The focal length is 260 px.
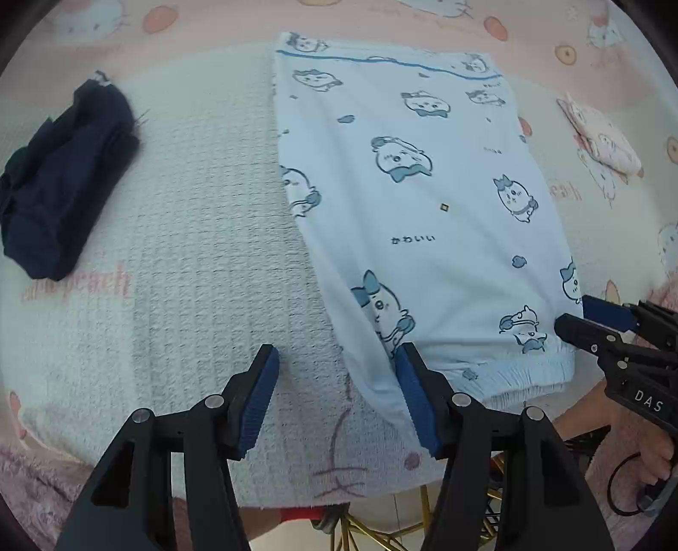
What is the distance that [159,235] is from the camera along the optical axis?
12.5cm

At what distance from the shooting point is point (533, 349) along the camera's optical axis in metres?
0.114

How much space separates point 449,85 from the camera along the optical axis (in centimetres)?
17.9

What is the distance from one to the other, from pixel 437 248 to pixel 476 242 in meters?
0.026

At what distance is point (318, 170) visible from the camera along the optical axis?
0.430 ft

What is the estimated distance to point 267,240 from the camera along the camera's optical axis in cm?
12.8

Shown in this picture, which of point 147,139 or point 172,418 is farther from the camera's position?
point 147,139

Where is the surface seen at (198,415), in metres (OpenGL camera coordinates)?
(-0.041, -0.040, -0.060)

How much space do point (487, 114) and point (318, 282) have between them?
0.212m

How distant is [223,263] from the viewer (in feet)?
0.405

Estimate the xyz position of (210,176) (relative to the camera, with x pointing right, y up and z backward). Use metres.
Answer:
(-0.077, 0.060, -0.137)

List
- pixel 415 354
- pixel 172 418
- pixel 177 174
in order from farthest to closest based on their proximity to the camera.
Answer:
pixel 177 174, pixel 415 354, pixel 172 418

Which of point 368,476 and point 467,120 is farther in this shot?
point 467,120

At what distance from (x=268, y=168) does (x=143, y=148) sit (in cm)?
11.5

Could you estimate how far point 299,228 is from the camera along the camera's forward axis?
11.9 centimetres

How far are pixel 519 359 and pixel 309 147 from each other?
0.165 meters

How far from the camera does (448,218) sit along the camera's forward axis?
5.24 inches

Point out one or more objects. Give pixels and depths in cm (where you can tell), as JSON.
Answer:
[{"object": "light blue pants", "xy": [417, 203], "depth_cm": 13.4}, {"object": "towel-like cover", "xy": [203, 221], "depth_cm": 12.9}, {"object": "crumpled dark navy garment", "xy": [62, 178]}]
